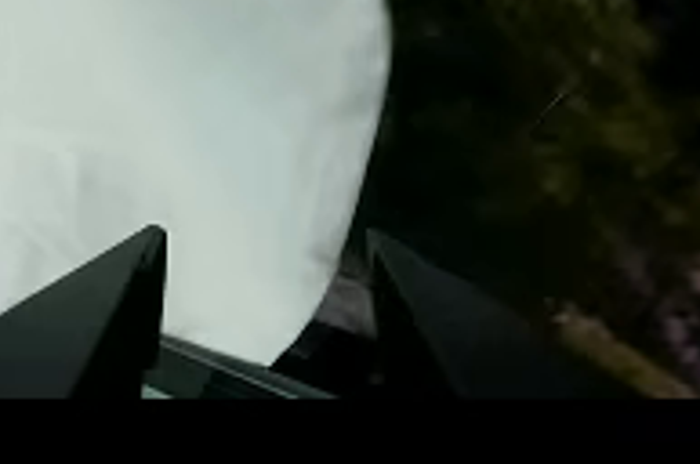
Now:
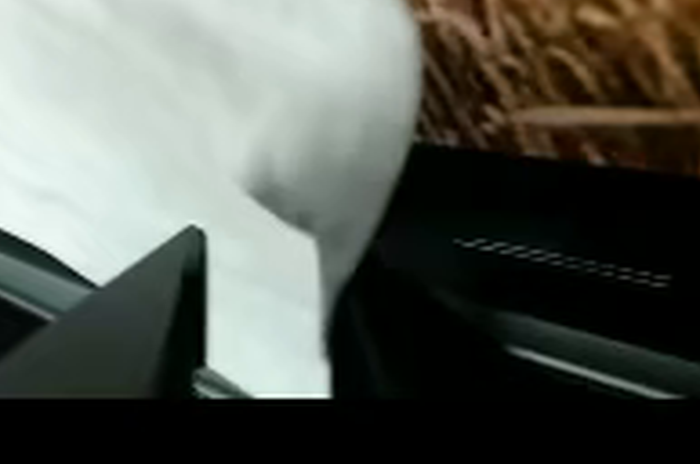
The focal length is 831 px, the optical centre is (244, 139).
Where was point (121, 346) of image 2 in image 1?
on the gripper
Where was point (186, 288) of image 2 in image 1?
on the gripper
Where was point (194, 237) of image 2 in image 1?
on the gripper
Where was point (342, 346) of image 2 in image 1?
on the gripper
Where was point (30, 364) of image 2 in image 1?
on the gripper
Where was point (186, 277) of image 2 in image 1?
on the gripper
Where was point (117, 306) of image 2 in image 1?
on the gripper
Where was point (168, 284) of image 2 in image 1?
on the gripper
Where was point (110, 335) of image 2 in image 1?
on the gripper
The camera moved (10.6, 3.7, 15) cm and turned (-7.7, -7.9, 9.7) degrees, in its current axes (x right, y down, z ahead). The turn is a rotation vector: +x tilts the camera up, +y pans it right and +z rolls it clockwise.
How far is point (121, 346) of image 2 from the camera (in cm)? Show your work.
Same point in image 1: it moves with the camera, so can't triangulate
Depth by eye ≈ 10.7 cm
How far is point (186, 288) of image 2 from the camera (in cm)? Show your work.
Same point in image 1: it moves with the camera, so can't triangulate
Depth by eye ≈ 13.7 cm
